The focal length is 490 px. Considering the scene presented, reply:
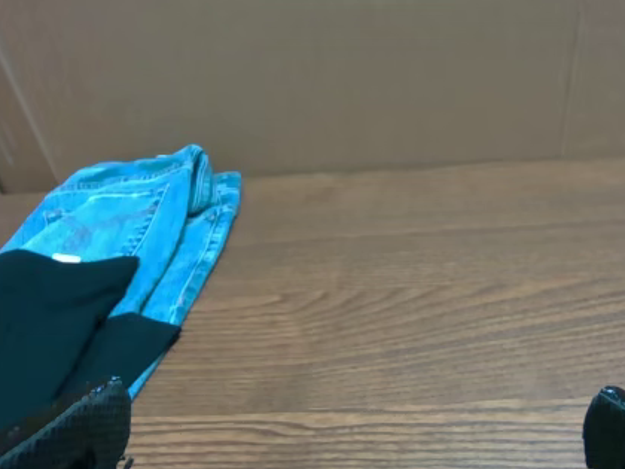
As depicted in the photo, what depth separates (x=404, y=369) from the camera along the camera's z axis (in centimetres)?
31.8

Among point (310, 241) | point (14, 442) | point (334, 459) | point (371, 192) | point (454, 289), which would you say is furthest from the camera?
point (371, 192)

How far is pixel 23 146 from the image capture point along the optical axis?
668 millimetres

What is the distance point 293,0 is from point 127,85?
22.8cm

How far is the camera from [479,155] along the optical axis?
0.59 m

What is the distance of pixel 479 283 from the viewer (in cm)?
38.5

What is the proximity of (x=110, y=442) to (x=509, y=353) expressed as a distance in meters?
0.28

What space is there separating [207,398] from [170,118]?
15.78 inches

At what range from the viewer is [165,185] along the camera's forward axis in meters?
0.54

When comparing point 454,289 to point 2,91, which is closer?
point 454,289

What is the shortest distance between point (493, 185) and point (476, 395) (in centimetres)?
30.7

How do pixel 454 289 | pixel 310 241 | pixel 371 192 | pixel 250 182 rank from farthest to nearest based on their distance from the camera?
pixel 250 182
pixel 371 192
pixel 310 241
pixel 454 289

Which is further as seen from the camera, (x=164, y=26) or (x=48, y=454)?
(x=164, y=26)

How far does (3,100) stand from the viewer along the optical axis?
63.8 centimetres

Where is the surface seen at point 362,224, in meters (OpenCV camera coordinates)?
(0.052, -0.011, 0.498)

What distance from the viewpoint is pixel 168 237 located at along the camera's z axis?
47.8 cm

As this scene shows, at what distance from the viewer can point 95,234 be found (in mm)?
489

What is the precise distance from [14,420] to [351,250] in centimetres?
27.9

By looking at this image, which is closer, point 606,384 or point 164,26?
point 606,384

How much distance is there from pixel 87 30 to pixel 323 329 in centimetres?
45.6

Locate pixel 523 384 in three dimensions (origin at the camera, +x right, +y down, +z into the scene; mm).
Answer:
(133, 95, 293)

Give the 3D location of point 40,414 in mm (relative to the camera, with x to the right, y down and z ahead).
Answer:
(-41, 28, 78)

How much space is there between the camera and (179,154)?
57.0cm
